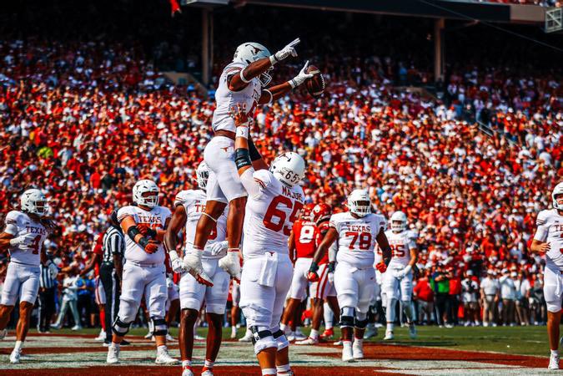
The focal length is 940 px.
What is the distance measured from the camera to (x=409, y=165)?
28641 mm

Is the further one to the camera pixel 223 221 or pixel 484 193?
pixel 484 193

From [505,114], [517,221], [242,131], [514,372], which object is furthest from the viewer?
[505,114]

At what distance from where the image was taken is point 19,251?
1245 cm

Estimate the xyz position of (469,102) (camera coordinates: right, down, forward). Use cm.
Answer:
(713, -325, 3569)

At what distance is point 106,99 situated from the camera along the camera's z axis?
95.1ft

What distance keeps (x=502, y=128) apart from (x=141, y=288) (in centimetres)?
2435

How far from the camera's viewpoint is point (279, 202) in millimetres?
8180

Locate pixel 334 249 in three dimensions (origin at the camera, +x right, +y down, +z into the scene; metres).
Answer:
(0.95, 1.10, 16.80)

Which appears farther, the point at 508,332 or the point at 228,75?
the point at 508,332

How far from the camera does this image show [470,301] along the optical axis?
24078mm

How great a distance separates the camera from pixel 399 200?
26.3 m

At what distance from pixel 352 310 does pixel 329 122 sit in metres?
18.9

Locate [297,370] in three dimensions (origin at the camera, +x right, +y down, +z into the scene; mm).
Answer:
(175, 2015, 10383)

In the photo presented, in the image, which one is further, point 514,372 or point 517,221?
point 517,221

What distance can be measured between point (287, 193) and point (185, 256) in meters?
1.33

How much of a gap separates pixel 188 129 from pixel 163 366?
1784cm

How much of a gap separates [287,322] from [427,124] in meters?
17.6

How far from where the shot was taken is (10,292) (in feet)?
40.4

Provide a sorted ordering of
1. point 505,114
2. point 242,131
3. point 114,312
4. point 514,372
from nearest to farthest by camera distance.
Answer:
point 242,131 < point 514,372 < point 114,312 < point 505,114

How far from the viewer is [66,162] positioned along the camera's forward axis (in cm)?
2566

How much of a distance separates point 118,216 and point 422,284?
41.2ft

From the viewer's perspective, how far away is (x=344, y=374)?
9945mm
